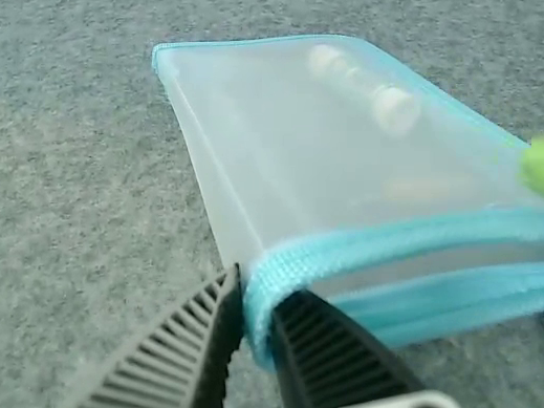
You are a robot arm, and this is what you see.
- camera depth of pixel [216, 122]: 23.7 centimetres
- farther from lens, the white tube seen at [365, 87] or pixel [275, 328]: The white tube seen at [365, 87]
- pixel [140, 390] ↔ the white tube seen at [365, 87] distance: 20.1 centimetres
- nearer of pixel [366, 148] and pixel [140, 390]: Pixel [140, 390]
